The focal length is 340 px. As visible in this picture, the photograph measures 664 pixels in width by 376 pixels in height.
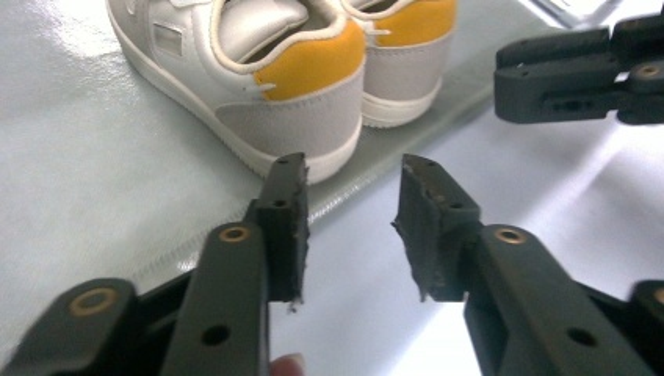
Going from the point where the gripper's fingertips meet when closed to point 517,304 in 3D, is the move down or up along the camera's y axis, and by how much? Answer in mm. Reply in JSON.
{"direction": "down", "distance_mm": 24}

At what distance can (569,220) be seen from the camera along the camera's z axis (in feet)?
0.611

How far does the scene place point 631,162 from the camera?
0.216m

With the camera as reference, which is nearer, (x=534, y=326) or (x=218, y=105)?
(x=534, y=326)

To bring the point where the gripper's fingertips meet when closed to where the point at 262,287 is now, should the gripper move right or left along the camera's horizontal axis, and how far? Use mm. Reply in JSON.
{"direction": "left", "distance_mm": 18}

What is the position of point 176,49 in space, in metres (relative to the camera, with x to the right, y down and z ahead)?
(-0.063, -0.056, 0.137)

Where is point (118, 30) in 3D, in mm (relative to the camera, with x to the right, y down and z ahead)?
(-105, -78, 166)

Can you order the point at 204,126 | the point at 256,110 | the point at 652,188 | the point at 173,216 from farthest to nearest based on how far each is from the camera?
the point at 652,188
the point at 204,126
the point at 173,216
the point at 256,110

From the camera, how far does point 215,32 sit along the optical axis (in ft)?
0.400

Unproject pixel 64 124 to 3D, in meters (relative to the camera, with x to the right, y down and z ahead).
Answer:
(-0.127, -0.030, 0.160)

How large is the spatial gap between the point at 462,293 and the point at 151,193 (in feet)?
0.440

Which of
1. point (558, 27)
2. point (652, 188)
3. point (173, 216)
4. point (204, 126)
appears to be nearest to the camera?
point (173, 216)

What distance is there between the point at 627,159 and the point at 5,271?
1.081 ft

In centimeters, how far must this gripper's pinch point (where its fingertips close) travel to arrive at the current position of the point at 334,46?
4.5

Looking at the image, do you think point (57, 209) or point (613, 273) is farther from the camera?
point (613, 273)

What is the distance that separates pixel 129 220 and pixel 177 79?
0.213 ft

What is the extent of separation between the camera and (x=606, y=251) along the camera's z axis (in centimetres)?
18.0

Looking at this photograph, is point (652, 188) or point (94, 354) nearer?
point (94, 354)

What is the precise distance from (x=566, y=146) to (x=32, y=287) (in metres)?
0.282

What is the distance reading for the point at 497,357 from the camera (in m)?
0.067

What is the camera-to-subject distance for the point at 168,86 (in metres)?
0.163

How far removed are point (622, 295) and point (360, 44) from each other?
0.178 m

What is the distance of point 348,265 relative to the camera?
0.504ft

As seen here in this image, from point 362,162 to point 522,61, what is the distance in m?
0.086

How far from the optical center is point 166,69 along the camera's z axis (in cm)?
15.2

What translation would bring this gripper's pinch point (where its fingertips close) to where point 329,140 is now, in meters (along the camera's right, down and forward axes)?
(-0.006, -0.015, 0.035)

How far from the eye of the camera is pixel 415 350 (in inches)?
5.56
